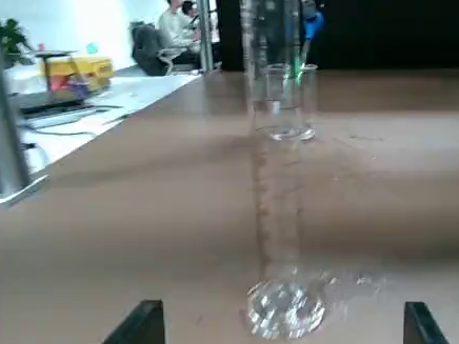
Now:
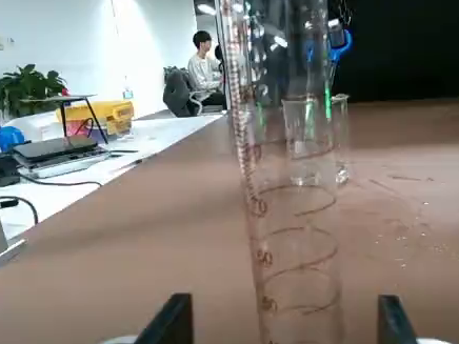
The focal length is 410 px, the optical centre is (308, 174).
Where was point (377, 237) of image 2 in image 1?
[335, 180]
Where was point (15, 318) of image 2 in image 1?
[58, 229]
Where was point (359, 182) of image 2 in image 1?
[323, 140]
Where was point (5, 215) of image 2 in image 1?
hidden
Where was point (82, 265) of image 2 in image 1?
[100, 196]
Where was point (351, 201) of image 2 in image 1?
[316, 154]
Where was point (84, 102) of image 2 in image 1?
[68, 58]
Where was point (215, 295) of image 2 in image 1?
[212, 215]
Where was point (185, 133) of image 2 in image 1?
[165, 91]
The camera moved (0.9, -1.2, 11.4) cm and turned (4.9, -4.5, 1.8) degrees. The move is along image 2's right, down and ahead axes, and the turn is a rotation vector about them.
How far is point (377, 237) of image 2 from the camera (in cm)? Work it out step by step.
In image 1: (335, 180)
Lens distortion: small
Without the rotation = (335, 180) rotated by (-4.9, 4.5, -1.8) degrees = (369, 214)
Shift in y = 214 − 237 = -23 px
Pixels from centre = 214 − 174 = 40 px
Depth = (focal length × move down − pixels from centre × move ahead) / shift = (410 × (-1.2) − 40 × 11.4) / (-23) = (-492 − 456) / (-23) = -948 / (-23) = 41.2 cm
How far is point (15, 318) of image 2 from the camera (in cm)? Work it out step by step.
In image 1: (58, 229)
Lens distortion: small
Without the rotation = (58, 229) rotated by (-4.9, 4.5, -1.8) degrees = (99, 269)
Shift in x = 99 − 15 = 84 px
Pixels from centre = 99 − 308 = -209 px
Depth = (focal length × move right − pixels from centre × move ahead) / shift = (410 × 0.9 − (-209) × 11.4) / 84 = (369 − (-2382.6)) / 84 = 2751.6 / 84 = 32.8 cm
